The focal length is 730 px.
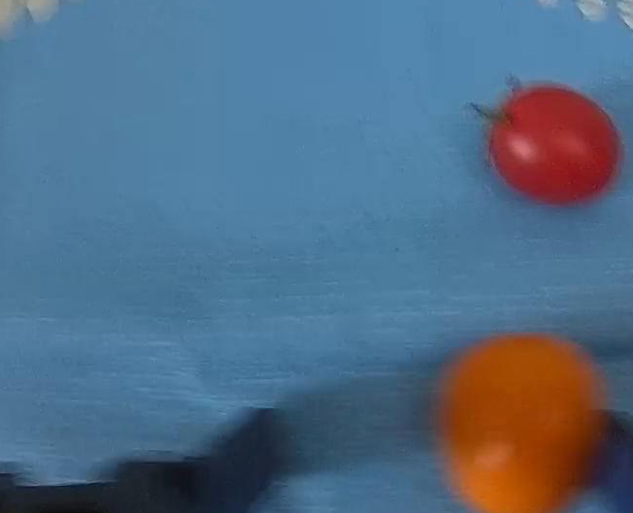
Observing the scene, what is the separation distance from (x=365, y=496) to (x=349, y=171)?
82mm

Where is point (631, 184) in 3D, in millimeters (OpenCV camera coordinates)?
(82, -19, 177)

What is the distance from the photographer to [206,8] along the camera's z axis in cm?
21.6

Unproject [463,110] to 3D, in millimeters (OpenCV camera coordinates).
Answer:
(39, -40, 191)

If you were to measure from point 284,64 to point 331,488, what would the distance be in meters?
0.118

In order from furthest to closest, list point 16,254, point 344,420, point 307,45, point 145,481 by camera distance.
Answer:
1. point 307,45
2. point 16,254
3. point 344,420
4. point 145,481

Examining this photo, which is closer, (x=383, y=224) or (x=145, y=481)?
(x=145, y=481)

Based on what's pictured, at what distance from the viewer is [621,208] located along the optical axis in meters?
0.174

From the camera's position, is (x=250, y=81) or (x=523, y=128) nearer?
(x=523, y=128)

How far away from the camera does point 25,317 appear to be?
0.579ft

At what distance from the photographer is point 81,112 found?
0.203 metres

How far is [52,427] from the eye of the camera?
16.4 cm

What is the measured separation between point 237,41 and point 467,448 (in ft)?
0.456

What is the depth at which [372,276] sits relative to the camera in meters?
0.173

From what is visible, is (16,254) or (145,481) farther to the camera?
(16,254)

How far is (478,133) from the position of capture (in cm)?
18.7

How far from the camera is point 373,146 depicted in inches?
7.42

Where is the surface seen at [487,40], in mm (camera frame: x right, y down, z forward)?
(49, -64, 201)

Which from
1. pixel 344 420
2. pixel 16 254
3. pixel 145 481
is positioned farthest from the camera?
pixel 16 254

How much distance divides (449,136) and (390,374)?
67 millimetres

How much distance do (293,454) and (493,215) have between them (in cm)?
7.6

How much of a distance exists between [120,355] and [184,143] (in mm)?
60

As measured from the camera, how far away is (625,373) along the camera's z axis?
0.156m
